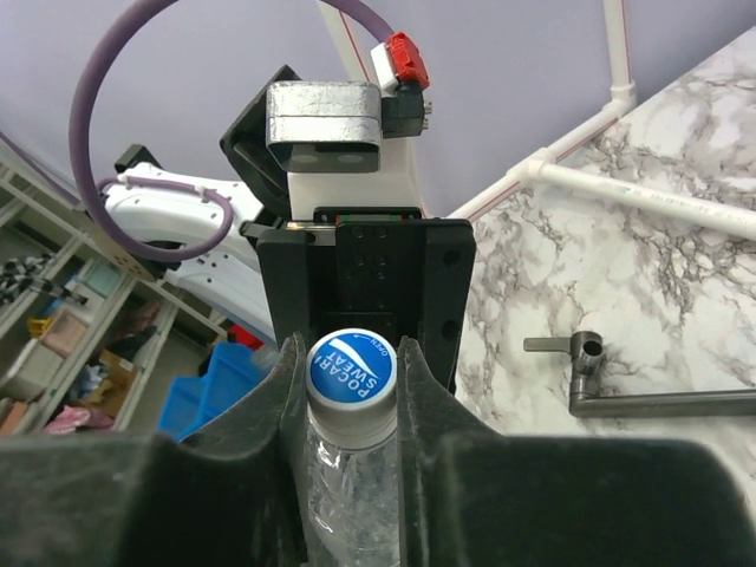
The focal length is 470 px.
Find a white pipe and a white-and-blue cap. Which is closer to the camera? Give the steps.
White pipe: at (736, 221), depth ≈ 42.5 cm
White-and-blue cap: at (352, 360), depth ≈ 13.6 cm
Depths: 13.6 < 42.5
Closer to the camera: white-and-blue cap
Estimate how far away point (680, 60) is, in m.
0.669
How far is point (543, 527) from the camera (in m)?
0.030
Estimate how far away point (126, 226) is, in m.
0.420
